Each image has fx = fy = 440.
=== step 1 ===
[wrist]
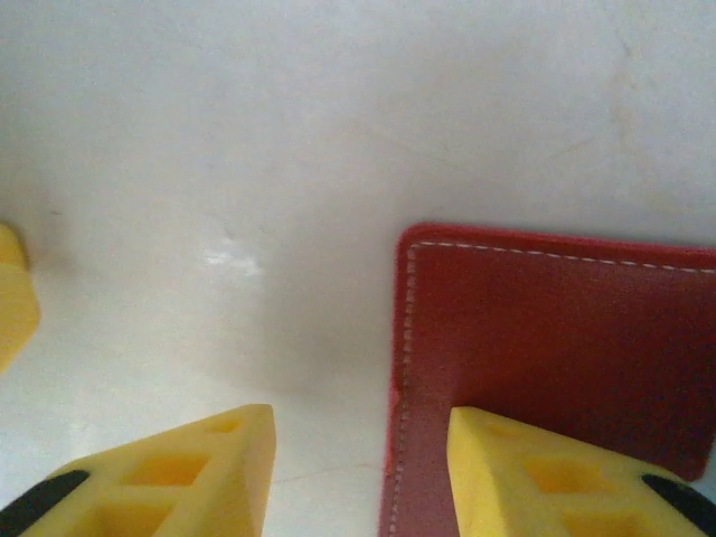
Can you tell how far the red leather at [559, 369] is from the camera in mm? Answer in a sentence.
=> The depth of the red leather at [559, 369] is 86 mm.
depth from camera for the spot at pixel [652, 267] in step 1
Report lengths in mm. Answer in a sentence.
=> Relative to the camera, the spot at pixel [652, 267] in step 1 sits at a depth of 76 mm.
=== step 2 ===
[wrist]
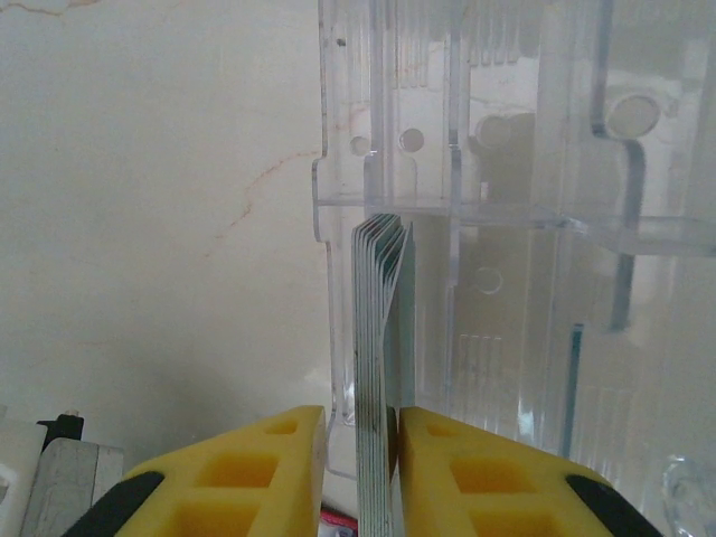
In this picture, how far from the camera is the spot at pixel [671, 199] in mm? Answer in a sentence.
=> The range from the camera to the spot at pixel [671, 199] is 130 mm.
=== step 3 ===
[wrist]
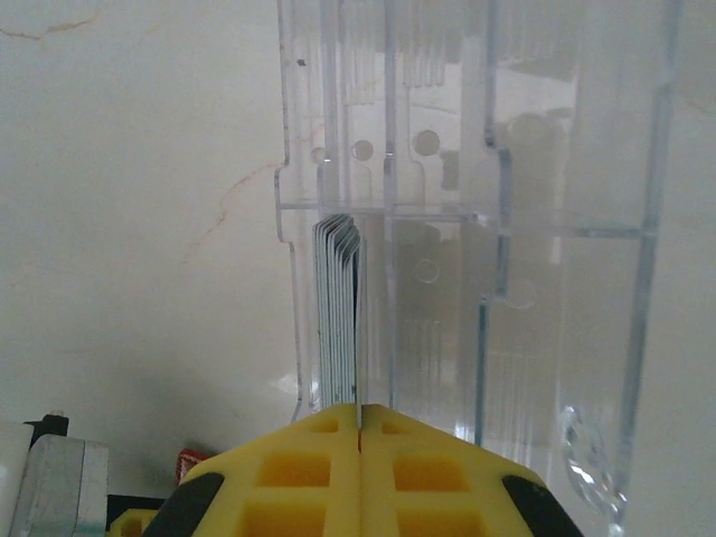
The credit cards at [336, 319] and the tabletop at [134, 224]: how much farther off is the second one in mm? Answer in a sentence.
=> From the camera, the tabletop at [134, 224] is more distant than the credit cards at [336, 319] by 115 mm.
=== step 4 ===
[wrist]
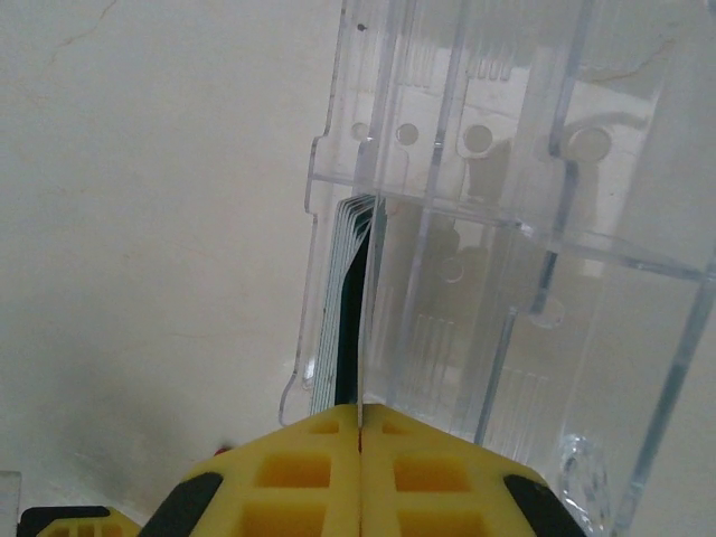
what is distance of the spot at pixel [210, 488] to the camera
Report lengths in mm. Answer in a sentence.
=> The camera is separated from the spot at pixel [210, 488] by 60 mm.
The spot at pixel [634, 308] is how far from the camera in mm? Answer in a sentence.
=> In this image, the depth of the spot at pixel [634, 308] is roughly 166 mm.
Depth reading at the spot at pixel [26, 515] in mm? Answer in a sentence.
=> The distance between the lens and the spot at pixel [26, 515] is 208 mm.
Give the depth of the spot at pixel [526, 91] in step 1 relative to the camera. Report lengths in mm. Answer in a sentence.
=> From where the picture was taken, the spot at pixel [526, 91] in step 1 is about 72 mm away.
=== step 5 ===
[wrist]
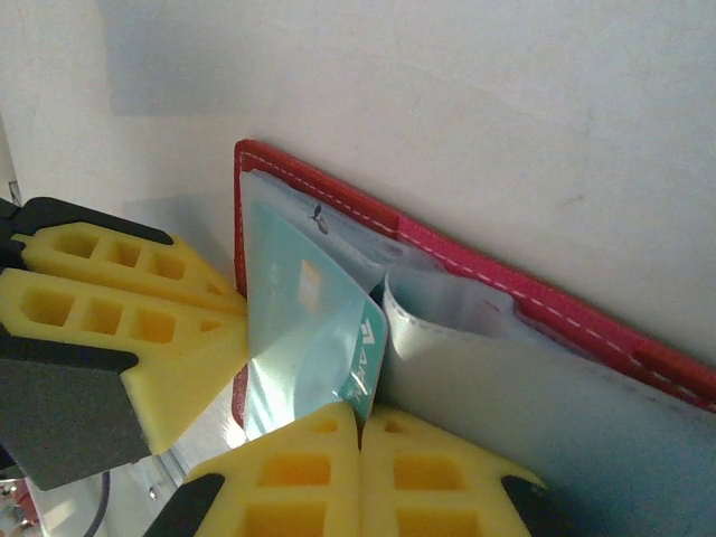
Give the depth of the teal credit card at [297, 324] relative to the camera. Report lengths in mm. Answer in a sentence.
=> From the viewpoint of this photo, the teal credit card at [297, 324] is 101 mm away.
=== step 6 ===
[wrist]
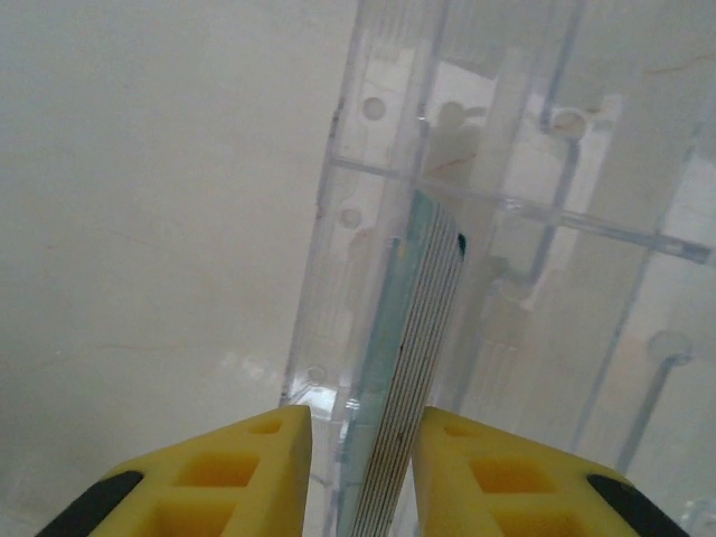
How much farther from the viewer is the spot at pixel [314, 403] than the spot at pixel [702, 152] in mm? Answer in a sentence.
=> Compared with the spot at pixel [702, 152], the spot at pixel [314, 403] is farther from the lens by 39 mm.
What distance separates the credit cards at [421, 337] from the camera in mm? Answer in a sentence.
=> In this image, the depth of the credit cards at [421, 337] is roughly 82 mm.
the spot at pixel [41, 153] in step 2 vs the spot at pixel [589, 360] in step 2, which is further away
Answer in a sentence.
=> Of the pair the spot at pixel [41, 153] in step 2 and the spot at pixel [589, 360] in step 2, the one farther out is the spot at pixel [41, 153] in step 2.
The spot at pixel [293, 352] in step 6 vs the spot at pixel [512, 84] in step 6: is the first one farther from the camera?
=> yes
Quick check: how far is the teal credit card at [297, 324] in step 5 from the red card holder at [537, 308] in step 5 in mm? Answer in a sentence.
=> The distance from the teal credit card at [297, 324] in step 5 to the red card holder at [537, 308] in step 5 is 55 mm.
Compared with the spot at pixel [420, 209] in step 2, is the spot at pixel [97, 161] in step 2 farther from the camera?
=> yes
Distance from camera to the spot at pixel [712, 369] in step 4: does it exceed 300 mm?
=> no
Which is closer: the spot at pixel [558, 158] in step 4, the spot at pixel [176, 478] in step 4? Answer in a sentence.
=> Out of the spot at pixel [558, 158] in step 4 and the spot at pixel [176, 478] in step 4, closest to the camera is the spot at pixel [558, 158] in step 4.
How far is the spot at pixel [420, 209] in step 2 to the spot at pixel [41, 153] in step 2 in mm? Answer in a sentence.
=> The straight-line distance between the spot at pixel [420, 209] in step 2 and the spot at pixel [41, 153] in step 2 is 192 mm.
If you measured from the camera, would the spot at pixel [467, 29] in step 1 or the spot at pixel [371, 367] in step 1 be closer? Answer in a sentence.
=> The nearer to the camera, of the spot at pixel [467, 29] in step 1 and the spot at pixel [371, 367] in step 1, is the spot at pixel [467, 29] in step 1.
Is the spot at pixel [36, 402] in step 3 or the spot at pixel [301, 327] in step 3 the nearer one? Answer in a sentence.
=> The spot at pixel [36, 402] in step 3 and the spot at pixel [301, 327] in step 3 differ in depth, and the closer of them is the spot at pixel [301, 327] in step 3.
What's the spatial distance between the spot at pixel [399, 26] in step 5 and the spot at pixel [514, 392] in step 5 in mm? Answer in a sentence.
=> From the spot at pixel [399, 26] in step 5 to the spot at pixel [514, 392] in step 5 it is 63 mm.
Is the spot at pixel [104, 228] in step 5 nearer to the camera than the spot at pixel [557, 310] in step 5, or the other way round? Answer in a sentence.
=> Of the spot at pixel [557, 310] in step 5 and the spot at pixel [104, 228] in step 5, the camera is closer to the spot at pixel [557, 310] in step 5.
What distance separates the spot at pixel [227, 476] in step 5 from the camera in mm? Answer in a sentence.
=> The spot at pixel [227, 476] in step 5 sits 64 mm from the camera.
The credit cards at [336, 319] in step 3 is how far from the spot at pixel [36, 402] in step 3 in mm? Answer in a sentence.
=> Taking depth into account, the spot at pixel [36, 402] in step 3 and the credit cards at [336, 319] in step 3 are 256 mm apart.
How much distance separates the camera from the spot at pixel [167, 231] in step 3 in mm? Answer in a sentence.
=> Measured from the camera, the spot at pixel [167, 231] in step 3 is 206 mm away.
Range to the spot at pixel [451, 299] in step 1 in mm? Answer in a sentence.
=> The spot at pixel [451, 299] in step 1 is at a depth of 85 mm.
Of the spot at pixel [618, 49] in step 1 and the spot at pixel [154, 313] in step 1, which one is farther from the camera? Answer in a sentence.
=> Measured from the camera, the farther of the spot at pixel [154, 313] in step 1 and the spot at pixel [618, 49] in step 1 is the spot at pixel [154, 313] in step 1.
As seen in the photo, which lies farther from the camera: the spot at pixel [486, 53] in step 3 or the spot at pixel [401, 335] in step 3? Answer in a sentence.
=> Of the two, the spot at pixel [486, 53] in step 3 and the spot at pixel [401, 335] in step 3, the farther is the spot at pixel [401, 335] in step 3.
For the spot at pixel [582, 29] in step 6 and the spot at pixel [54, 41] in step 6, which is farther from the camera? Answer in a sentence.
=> Between the spot at pixel [582, 29] in step 6 and the spot at pixel [54, 41] in step 6, the greater distance from the camera belongs to the spot at pixel [54, 41] in step 6.
